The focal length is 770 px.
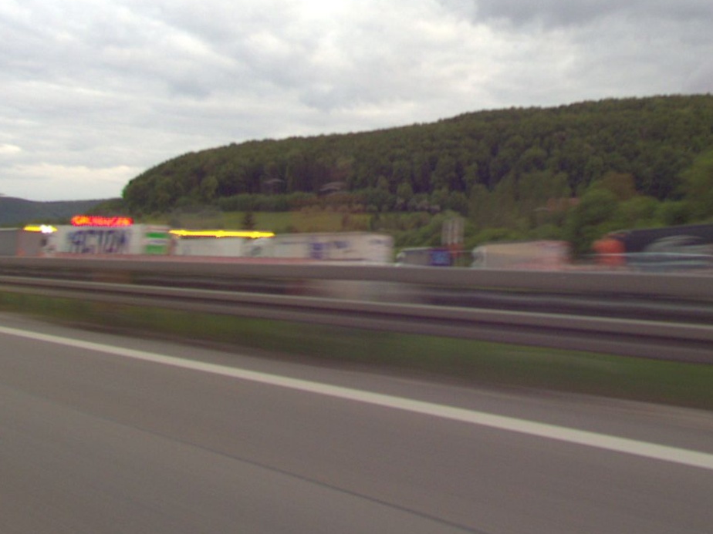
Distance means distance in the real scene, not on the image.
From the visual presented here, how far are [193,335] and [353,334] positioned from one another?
2904 millimetres

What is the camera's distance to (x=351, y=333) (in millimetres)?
10918

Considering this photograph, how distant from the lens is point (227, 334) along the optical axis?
11.9 meters

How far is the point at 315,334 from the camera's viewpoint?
11606 millimetres

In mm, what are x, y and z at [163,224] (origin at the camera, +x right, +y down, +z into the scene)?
(-15618, -3438, 64004)

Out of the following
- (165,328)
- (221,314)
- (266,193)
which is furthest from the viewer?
(266,193)

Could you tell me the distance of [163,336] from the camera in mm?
12724

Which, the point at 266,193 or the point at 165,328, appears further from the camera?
the point at 266,193

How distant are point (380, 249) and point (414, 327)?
2279 inches

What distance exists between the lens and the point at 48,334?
42.1ft

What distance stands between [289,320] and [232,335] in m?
2.36

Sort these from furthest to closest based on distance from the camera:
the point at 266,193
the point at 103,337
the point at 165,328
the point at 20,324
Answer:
the point at 266,193
the point at 20,324
the point at 165,328
the point at 103,337

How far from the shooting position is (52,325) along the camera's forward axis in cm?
1457

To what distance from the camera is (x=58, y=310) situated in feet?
53.4

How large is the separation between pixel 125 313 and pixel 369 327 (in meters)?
7.99

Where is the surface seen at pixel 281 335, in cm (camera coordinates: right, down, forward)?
(-111, 99, 1173)

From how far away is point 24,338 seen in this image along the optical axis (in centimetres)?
1228

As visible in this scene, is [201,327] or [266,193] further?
[266,193]

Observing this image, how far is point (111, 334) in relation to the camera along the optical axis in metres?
12.6

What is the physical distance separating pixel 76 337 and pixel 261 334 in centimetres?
308

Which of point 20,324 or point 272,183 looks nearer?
point 20,324

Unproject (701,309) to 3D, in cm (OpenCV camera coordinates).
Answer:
(432, 52, 935)

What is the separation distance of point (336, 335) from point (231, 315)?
4.97 feet
